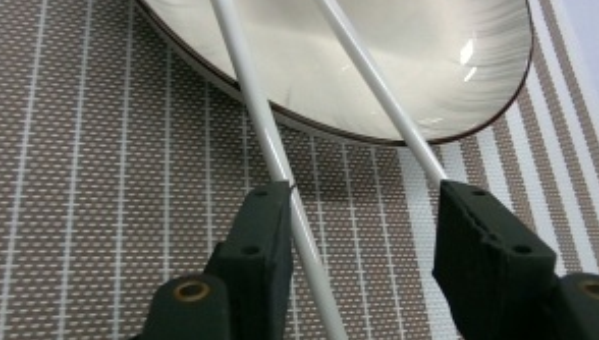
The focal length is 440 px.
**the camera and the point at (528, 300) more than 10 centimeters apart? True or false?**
False

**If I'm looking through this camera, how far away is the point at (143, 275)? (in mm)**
127 millimeters

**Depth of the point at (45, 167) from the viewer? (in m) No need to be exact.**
0.13 meters

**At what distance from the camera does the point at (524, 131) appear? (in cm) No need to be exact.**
21 centimeters

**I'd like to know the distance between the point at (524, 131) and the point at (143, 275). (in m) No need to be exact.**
0.18 meters

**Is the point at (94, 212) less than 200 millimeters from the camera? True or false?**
True

